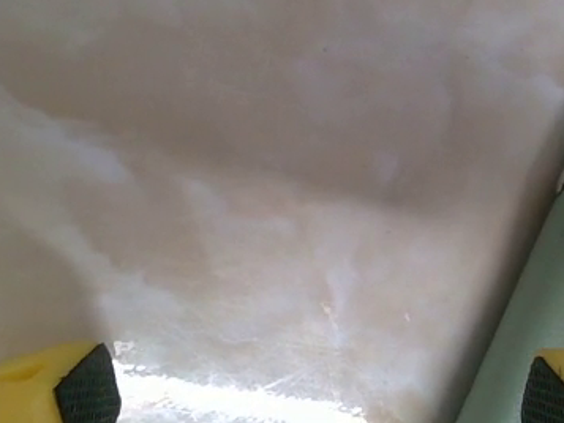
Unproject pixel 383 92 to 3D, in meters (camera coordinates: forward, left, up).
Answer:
(0.105, -0.017, 0.020)

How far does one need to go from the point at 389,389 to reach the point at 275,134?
0.06 metres

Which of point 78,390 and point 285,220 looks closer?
point 78,390

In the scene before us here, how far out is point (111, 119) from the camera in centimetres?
9.3

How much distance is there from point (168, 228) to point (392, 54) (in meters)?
0.05

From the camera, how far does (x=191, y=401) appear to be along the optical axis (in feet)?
0.37

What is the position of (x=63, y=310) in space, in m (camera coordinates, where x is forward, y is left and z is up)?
(0.101, 0.034, -0.015)

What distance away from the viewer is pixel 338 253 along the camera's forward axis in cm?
11.3

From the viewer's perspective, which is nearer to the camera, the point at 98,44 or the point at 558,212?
the point at 98,44

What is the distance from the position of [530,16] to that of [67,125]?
0.08m

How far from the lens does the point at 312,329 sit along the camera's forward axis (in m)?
0.12

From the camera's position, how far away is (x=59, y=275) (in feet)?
0.32

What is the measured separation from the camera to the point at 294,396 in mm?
120

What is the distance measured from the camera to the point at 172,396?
4.41 inches

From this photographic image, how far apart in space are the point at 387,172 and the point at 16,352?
0.07m

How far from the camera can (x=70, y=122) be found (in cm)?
9.1

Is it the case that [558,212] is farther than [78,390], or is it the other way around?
[558,212]

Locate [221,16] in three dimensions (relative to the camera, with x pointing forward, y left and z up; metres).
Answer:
(0.092, 0.009, 0.029)

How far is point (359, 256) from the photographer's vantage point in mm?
114

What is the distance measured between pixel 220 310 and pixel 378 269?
30mm
